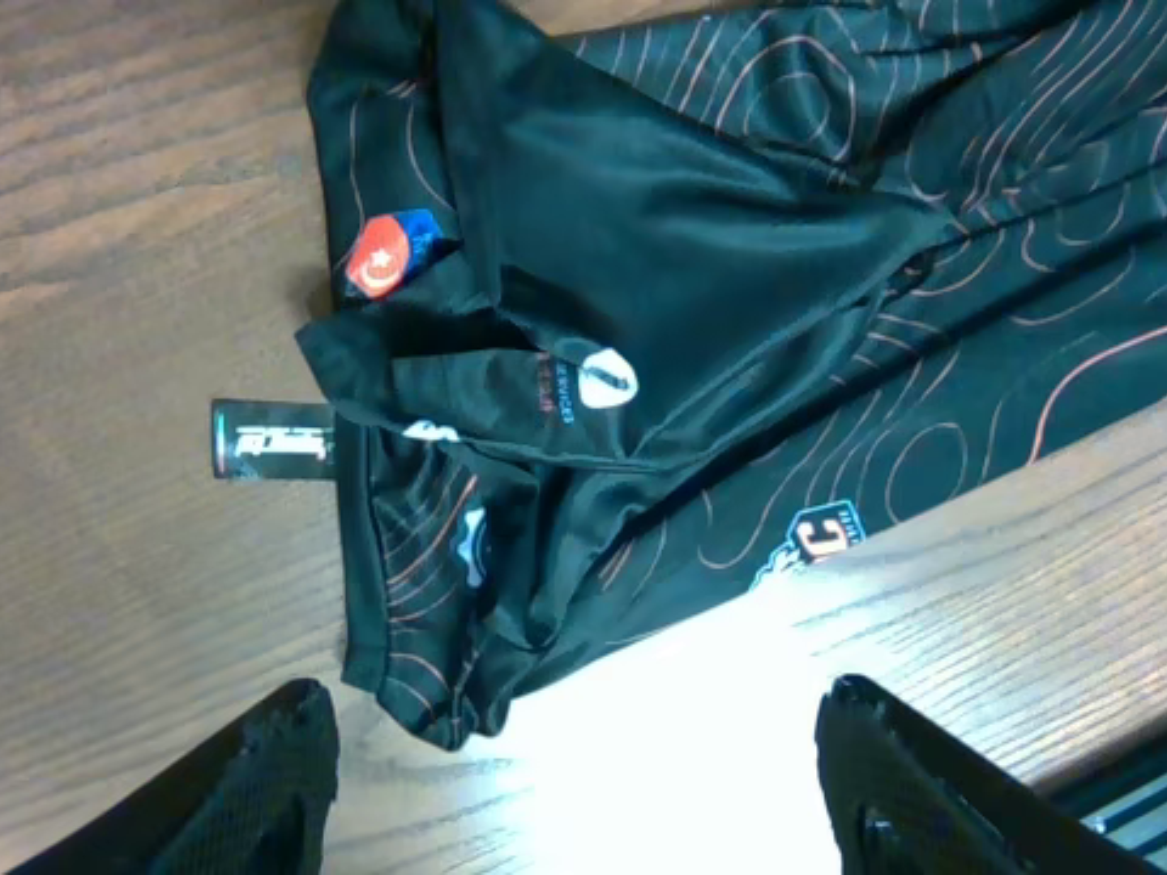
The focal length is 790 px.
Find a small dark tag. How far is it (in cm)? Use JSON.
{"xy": [273, 446], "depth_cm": 30.7}
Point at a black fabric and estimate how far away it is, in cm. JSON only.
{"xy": [922, 222], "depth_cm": 29.7}
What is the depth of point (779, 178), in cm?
29.9
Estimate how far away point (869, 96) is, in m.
0.31
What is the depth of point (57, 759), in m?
0.32
